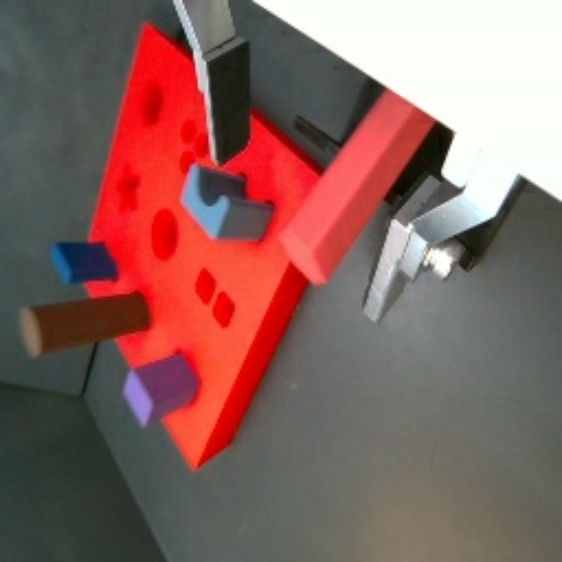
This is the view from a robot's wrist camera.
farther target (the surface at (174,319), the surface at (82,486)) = surface at (82,486)
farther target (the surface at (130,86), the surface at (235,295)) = surface at (130,86)
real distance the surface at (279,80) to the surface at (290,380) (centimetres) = 20
